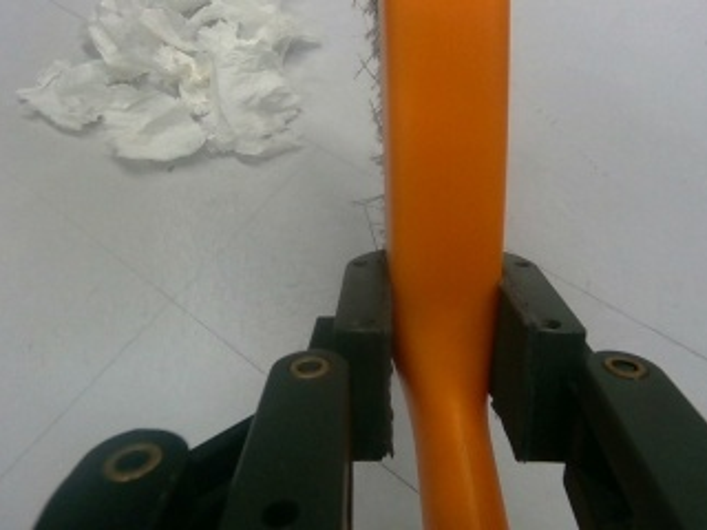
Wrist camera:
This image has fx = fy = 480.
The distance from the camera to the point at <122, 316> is 0.195 metres.
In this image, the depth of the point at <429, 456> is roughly 0.092 metres.
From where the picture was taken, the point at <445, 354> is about 0.090 metres away.
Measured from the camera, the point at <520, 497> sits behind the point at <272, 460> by 0.092 metres.
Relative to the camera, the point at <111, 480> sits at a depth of 0.057 metres.
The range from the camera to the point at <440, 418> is 0.091 metres.
